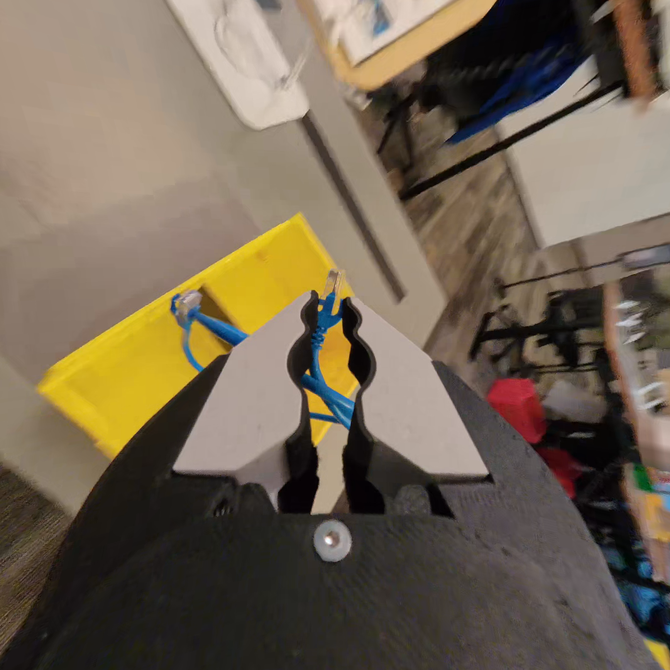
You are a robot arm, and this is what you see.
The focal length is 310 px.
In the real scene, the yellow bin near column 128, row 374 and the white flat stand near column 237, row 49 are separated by 497 millimetres, point to point.
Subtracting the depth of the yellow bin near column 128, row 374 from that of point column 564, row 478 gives 2340 millimetres.
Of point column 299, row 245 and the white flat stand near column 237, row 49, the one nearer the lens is point column 299, row 245.
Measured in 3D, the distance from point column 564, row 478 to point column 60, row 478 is 3389 millimetres.
